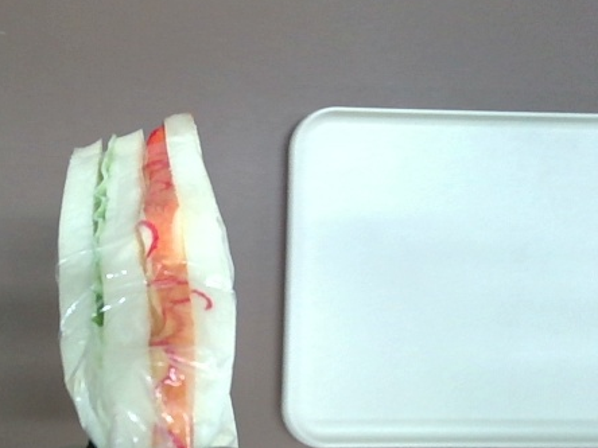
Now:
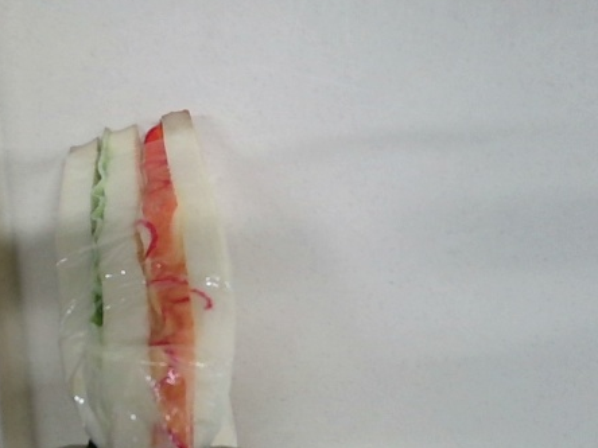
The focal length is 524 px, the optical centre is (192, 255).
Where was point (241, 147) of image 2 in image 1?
[415, 220]
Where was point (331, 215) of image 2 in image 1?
[457, 257]
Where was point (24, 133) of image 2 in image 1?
[310, 205]
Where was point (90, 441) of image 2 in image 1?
on the gripper
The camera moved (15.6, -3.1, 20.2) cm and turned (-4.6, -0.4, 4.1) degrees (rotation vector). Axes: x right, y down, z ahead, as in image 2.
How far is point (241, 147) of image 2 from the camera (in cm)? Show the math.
Same point in image 1: (415, 220)
Lens distortion: small
Corrected for the turn = (415, 220) rotated by (4.6, 0.4, -4.1) degrees = (417, 161)
Shift in x = 417 − 241 = 176 px
Pixels from centre = 417 − 192 = 225 px
Depth = (focal length × move right − pixels from centre × move ahead) ÷ shift = (524 × 15.6 − 225 × 20.2) ÷ 176 = (8174.4 − 4545) ÷ 176 = 3629.4 ÷ 176 = 20.6 cm
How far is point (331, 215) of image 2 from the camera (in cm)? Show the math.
Same point in image 1: (457, 257)
Lens distortion: small
Corrected for the turn = (457, 257) rotated by (4.6, 0.4, -4.1) degrees = (461, 196)
Shift in x = 461 − 331 = 130 px
Pixels from centre = 461 − 192 = 269 px
Depth = (focal length × move right − pixels from centre × move ahead) ÷ shift = (524 × 15.6 − 269 × 20.2) ÷ 130 = (8174.4 − 5433.8) ÷ 130 = 2740.6 ÷ 130 = 21.1 cm
